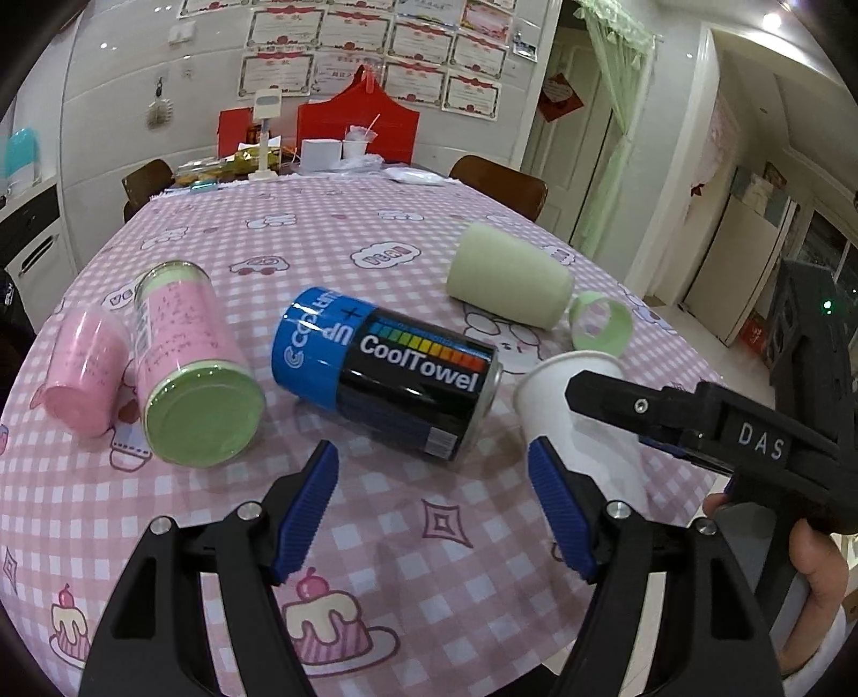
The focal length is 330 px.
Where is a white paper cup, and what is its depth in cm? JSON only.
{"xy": [594, 449], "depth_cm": 13.6}
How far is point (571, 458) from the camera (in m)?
0.14
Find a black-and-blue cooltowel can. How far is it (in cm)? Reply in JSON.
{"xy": [421, 383], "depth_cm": 14.6}
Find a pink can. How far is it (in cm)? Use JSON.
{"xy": [201, 398], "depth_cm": 11.9}
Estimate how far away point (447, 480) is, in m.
0.17
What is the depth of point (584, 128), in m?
1.67
